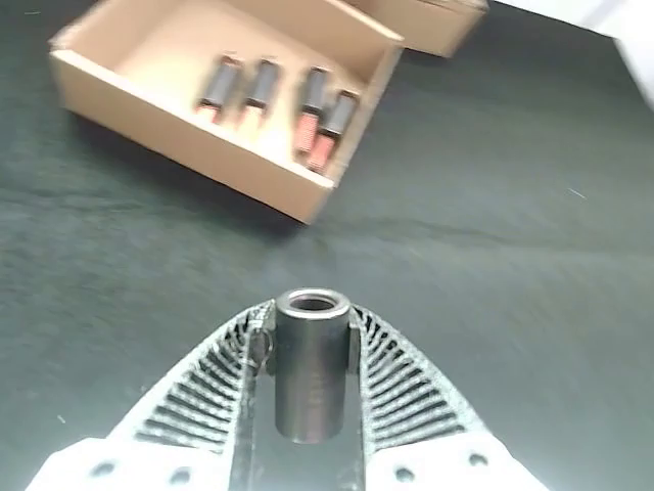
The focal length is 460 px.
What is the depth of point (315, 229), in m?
0.294
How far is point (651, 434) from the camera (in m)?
0.306
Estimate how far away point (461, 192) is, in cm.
35.6
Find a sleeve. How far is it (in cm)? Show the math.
Pixel: (312, 360)
Edges: (306, 443), (314, 289)
Size in pixels = sqrt((314 - 306)^2 + (443 - 289)^2) = 154 px
True size ≈ 4.2 cm
Depth = focal length * true size / size in pixels = 460 * 4.2 / 154 = 12.5 cm
